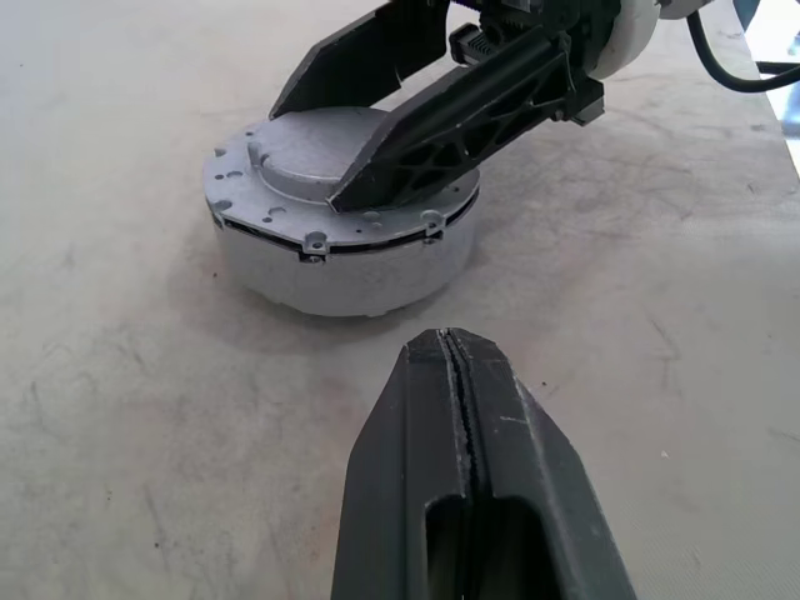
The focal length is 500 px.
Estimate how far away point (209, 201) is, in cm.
14.9
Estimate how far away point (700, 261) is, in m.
0.18
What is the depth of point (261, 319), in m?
0.16
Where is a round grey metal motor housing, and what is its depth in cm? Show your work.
Pixel: (320, 261)
Edges: (211, 211), (475, 211)
Span in pixels = 475 − 211 = 264 px
True span ≈ 8.0 cm
Depth = focal length × true span ÷ span in pixels = 500 × 8.0 ÷ 264 = 15.2 cm
